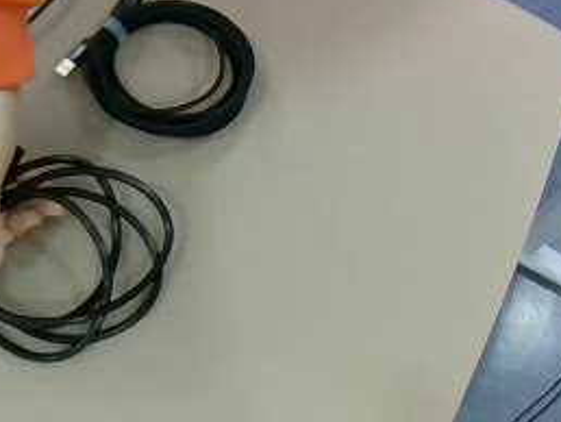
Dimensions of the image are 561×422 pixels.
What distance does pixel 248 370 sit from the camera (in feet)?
1.677

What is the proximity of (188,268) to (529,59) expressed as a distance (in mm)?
333

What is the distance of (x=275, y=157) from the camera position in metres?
0.570

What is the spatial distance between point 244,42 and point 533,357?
3.622 feet

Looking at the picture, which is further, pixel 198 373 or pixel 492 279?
pixel 492 279

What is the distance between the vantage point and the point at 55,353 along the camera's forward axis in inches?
19.32

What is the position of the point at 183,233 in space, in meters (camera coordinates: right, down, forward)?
(-0.066, 0.015, 0.540)

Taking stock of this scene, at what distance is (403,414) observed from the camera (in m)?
0.513

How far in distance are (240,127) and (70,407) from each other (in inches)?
9.17

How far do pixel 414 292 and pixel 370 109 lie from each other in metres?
0.143

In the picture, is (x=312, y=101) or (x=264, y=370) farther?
(x=312, y=101)

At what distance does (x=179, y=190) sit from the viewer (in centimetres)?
55.2

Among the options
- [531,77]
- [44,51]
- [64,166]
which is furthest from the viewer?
[531,77]

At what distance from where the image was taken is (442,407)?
0.518 metres

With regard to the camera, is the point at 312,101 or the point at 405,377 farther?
the point at 312,101

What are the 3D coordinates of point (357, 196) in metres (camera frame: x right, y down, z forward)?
(0.056, -0.010, 0.566)

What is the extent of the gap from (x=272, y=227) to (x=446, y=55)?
0.208 metres

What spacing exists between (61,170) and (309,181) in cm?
17.5

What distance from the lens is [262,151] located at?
0.570m

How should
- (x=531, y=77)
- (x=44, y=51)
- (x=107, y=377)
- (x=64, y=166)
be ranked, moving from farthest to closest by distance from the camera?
(x=531, y=77), (x=44, y=51), (x=64, y=166), (x=107, y=377)

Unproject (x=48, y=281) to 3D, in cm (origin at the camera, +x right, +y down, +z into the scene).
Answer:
(-15.5, 4.7, 51.6)

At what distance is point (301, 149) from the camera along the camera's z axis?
575 mm

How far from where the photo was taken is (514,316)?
1.491 m
